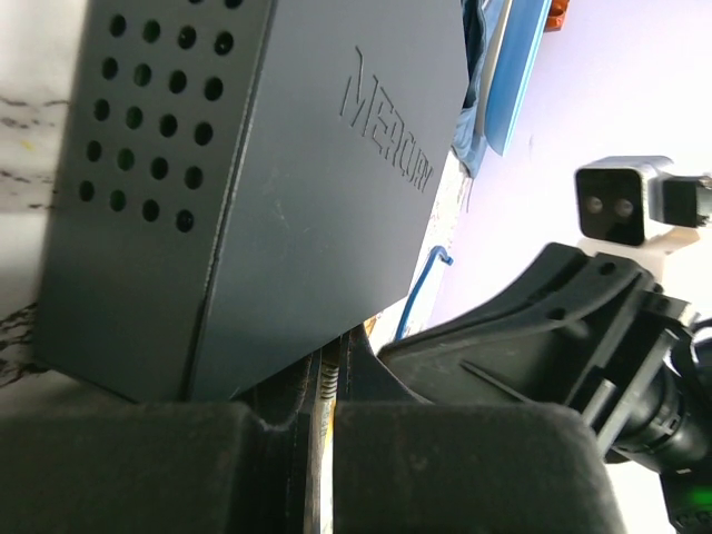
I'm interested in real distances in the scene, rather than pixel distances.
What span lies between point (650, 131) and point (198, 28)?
70.5 cm

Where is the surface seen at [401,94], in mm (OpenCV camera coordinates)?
(10, -40, 99)

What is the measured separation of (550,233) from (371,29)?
64.2cm

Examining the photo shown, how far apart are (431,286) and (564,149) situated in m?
0.297

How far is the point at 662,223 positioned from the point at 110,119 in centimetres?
23.7

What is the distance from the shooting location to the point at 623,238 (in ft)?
0.740

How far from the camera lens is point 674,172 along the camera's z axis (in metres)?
0.203

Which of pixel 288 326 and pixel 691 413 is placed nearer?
pixel 288 326

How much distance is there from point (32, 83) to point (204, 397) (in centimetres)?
4.3

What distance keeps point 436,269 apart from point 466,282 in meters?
0.168

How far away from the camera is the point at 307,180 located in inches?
2.67

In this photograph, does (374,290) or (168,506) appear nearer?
(168,506)

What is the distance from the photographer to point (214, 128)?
0.049m

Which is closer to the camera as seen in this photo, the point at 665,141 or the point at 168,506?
the point at 168,506

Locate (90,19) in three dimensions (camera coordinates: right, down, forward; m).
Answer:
(-0.034, -0.032, 0.054)

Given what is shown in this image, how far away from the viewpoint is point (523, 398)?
7.42 inches

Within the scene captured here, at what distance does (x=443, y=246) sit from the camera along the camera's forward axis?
0.552 meters

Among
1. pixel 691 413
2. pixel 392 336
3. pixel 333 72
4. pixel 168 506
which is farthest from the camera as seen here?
pixel 392 336

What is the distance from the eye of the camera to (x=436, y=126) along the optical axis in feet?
0.458

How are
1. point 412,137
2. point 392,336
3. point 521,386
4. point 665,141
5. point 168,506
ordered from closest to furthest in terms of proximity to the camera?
1. point 168,506
2. point 412,137
3. point 521,386
4. point 392,336
5. point 665,141

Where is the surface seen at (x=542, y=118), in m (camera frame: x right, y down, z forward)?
(0.266, -0.223, 0.628)

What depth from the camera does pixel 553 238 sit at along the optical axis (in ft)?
2.130

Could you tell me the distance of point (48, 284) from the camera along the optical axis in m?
0.056
